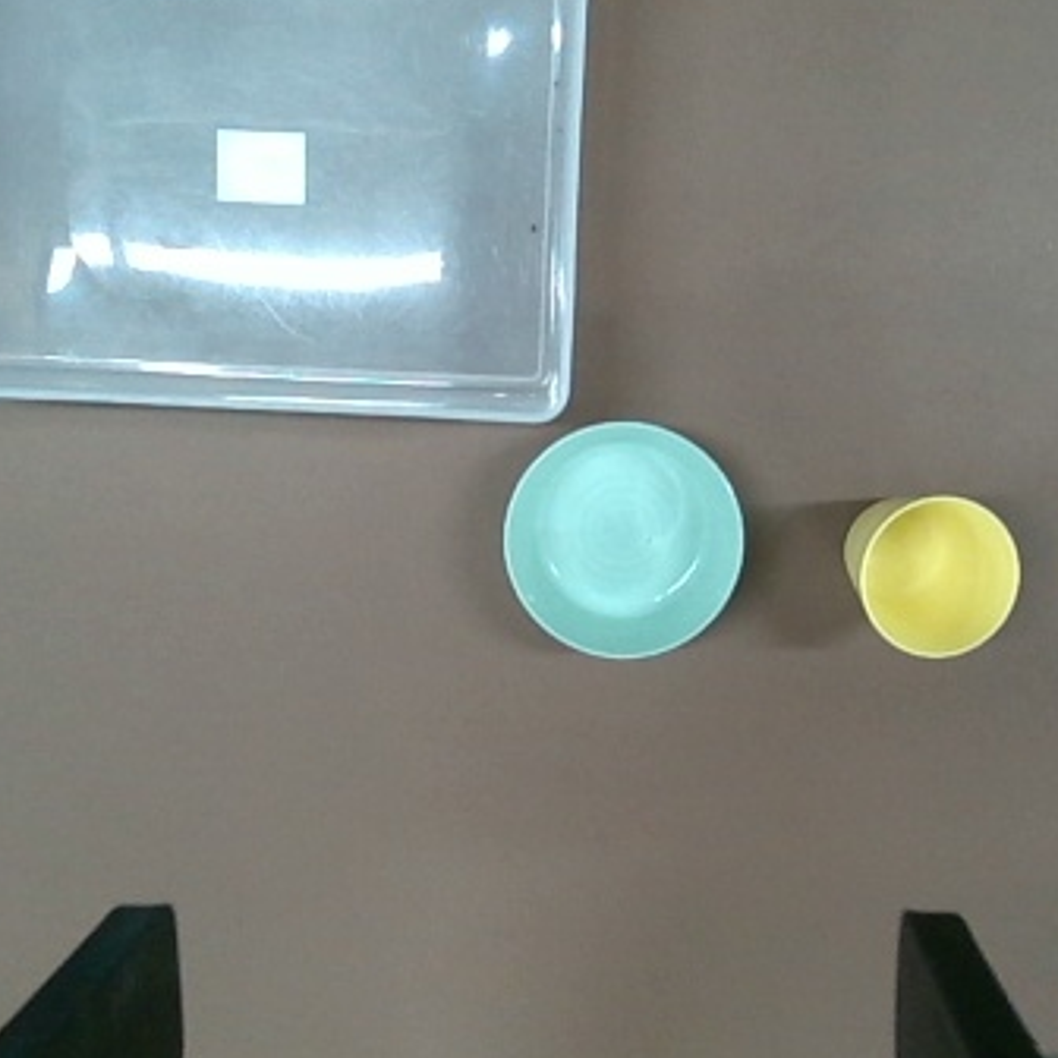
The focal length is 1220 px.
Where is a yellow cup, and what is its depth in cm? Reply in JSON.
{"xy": [936, 574], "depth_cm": 62.4}
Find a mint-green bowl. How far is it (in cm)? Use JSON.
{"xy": [621, 540], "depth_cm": 65.4}
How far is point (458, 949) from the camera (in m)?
0.681
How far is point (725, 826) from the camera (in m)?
0.677
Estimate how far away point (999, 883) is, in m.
0.685
